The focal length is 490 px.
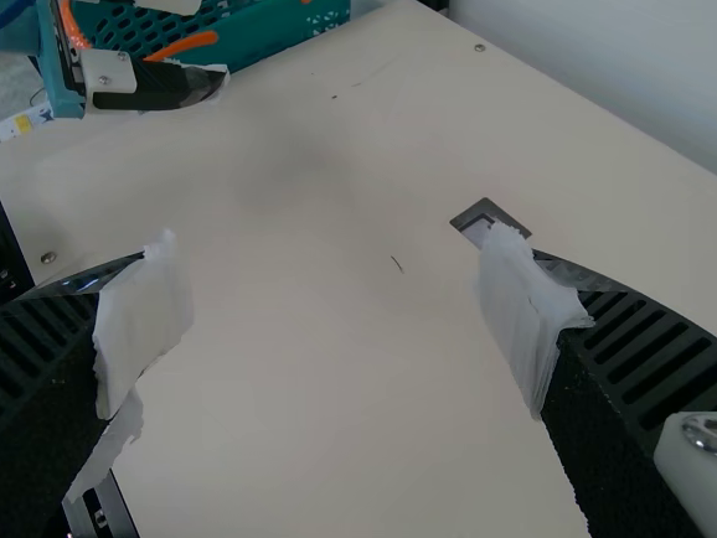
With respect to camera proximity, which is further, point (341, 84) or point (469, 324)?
point (341, 84)

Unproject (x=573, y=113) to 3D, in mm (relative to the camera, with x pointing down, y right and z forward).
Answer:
(-175, 242, 541)

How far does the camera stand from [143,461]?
37.0cm

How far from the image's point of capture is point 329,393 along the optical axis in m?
0.39

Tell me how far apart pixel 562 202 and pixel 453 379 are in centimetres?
21.6

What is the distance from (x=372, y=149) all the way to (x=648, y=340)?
0.48 m

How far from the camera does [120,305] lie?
3.52 inches

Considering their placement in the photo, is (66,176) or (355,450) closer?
(355,450)

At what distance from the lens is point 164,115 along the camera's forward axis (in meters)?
0.59

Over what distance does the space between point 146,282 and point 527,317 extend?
0.247ft

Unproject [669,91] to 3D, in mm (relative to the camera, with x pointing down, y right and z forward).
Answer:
(-191, 333, 513)

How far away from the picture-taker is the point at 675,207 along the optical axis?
45.9 cm

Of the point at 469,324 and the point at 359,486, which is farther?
the point at 469,324

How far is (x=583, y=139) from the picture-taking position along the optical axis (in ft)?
1.70

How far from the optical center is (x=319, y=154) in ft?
1.76

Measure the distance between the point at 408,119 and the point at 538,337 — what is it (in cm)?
50.4

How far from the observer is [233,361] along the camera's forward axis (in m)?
0.41

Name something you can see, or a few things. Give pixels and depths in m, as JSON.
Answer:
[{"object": "basket", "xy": [256, 22], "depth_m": 0.608}]
